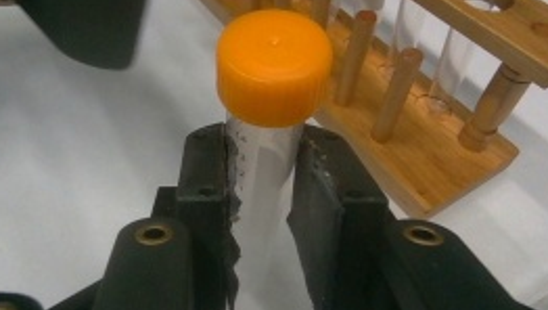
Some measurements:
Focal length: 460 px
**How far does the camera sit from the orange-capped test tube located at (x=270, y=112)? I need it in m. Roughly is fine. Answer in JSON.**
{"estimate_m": 0.07}

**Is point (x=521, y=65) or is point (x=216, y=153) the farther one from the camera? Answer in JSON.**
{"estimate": "point (x=521, y=65)"}

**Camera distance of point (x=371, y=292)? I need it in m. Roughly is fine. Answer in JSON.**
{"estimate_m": 0.08}

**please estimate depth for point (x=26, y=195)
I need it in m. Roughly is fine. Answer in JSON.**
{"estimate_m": 0.22}

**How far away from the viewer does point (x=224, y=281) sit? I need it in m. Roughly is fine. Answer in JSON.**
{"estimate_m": 0.08}

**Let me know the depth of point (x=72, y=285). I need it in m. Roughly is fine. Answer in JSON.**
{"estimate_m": 0.20}

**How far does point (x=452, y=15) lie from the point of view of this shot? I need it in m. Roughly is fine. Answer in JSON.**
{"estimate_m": 0.20}

